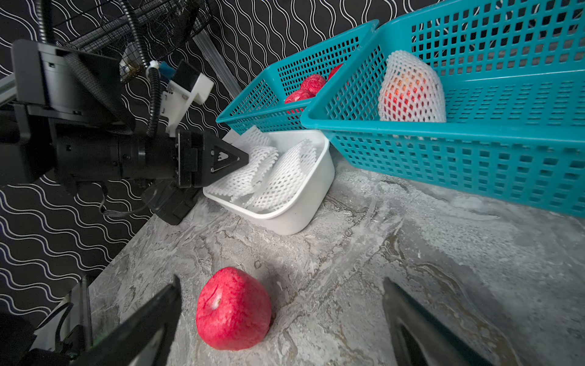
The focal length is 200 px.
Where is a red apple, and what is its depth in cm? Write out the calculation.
Location: (234, 308)
Edges: (197, 304), (271, 314)
Apparent span = sqrt((271 - 197)^2 + (314 - 304)^2) = 75 px
Real span ≈ 7.8 cm
Distance = focal length * real span / apparent span = 200 * 7.8 / 75 = 20.8 cm
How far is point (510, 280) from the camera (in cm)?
16.2
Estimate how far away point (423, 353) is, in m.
0.075
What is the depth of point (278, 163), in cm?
33.1
